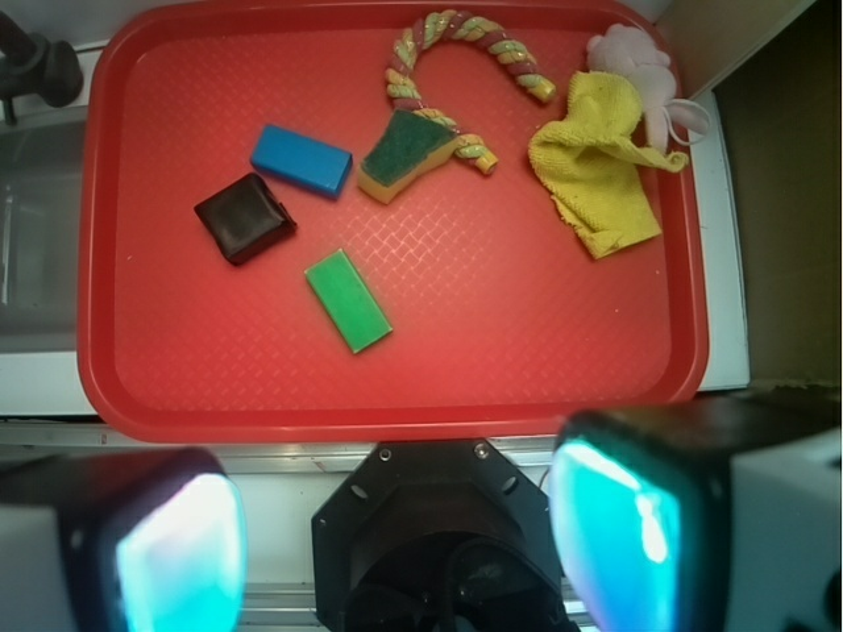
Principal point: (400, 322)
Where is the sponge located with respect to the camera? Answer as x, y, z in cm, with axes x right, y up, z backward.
(0.3, 10.2, -26.2)
